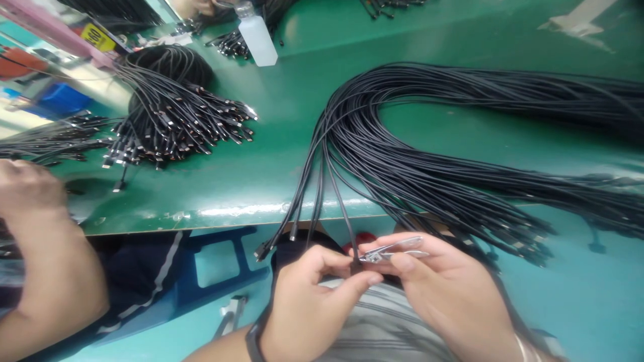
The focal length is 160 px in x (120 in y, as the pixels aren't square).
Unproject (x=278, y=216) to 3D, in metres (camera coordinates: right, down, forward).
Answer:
(-0.055, 0.071, 0.235)

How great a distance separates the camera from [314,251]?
0.15 metres

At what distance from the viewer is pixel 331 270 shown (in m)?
0.17

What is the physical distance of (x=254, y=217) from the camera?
240mm

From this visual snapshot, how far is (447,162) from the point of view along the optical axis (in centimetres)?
21.2

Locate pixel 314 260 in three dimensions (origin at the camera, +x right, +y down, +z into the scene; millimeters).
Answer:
(-1, 96, 141)

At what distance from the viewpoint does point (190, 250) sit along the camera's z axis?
0.54m

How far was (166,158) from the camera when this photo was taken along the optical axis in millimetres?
308

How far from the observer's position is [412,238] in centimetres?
14.0

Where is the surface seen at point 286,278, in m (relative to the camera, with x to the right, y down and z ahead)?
(-0.025, 0.113, 0.138)

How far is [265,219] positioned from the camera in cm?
23.7

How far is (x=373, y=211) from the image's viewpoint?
0.716 ft
